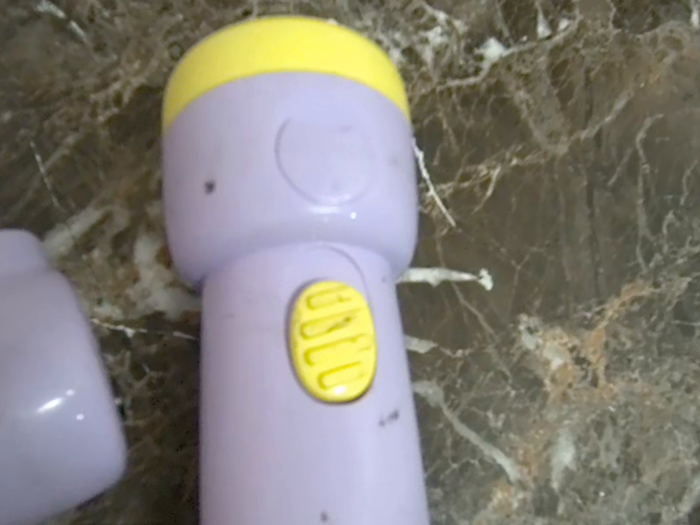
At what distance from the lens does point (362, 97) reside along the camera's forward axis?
0.293ft

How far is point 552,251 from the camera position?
15.0 cm

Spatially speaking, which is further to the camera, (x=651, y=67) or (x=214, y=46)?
(x=651, y=67)

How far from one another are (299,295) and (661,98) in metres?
0.16

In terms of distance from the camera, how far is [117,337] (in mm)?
106

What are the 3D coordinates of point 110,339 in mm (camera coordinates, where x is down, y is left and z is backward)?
(15, 47, -106)

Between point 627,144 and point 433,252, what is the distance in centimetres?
8.0

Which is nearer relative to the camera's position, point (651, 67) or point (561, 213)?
point (561, 213)

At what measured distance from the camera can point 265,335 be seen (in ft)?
0.25

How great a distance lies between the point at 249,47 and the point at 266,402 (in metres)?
0.05

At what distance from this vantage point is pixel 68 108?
12.1cm

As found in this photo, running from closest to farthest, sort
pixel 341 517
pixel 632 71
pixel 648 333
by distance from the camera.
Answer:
pixel 341 517 → pixel 648 333 → pixel 632 71

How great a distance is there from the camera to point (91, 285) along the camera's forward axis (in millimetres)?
109

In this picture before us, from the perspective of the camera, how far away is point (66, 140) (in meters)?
0.12

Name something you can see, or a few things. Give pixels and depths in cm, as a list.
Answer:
- lilac flashlight [316,387]: 7.5 cm

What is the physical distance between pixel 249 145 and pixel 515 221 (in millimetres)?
88

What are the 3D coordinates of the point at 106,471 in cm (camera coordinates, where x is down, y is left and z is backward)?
(2.9, 3.6, -7.6)

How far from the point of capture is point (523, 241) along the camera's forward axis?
0.484 feet
